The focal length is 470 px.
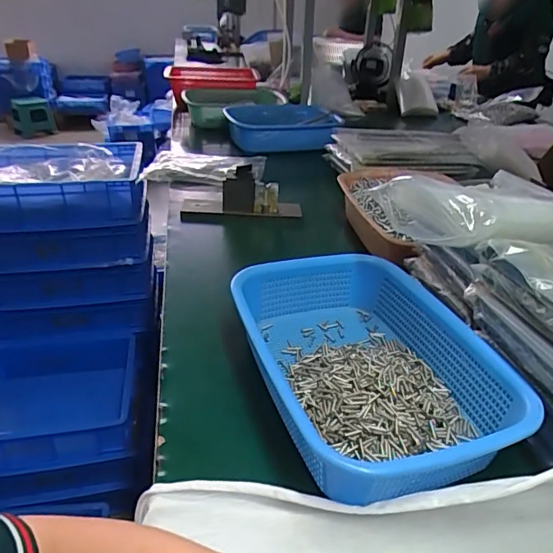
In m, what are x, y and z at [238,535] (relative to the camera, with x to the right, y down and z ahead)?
(-0.028, 0.189, 0.341)

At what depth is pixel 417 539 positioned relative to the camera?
340mm

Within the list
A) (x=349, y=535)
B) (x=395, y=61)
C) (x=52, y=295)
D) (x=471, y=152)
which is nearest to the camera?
(x=349, y=535)

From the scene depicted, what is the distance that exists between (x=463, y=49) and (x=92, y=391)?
1966mm

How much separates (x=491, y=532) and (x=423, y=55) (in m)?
2.096

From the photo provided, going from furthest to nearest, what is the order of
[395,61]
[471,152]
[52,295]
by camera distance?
1. [395,61]
2. [52,295]
3. [471,152]

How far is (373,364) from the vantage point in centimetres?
46.7

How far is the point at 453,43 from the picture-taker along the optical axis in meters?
1.965

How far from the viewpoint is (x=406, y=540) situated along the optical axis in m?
0.340

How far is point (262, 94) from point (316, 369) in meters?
1.107

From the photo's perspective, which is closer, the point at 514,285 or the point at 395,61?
the point at 514,285

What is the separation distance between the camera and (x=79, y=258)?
108.6cm

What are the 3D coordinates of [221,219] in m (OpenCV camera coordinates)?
(-0.095, -0.099, 0.810)

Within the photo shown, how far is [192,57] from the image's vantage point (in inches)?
105.45

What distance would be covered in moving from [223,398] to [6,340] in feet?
3.053

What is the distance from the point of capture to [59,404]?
1.199m

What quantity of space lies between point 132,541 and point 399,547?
187 mm

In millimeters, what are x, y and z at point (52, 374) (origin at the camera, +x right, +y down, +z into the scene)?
(-574, 251, 1194)

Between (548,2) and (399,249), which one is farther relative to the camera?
(548,2)

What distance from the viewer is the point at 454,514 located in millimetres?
351

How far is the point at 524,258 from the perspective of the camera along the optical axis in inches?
15.32

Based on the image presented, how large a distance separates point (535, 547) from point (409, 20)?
4.613ft

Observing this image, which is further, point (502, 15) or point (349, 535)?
point (502, 15)
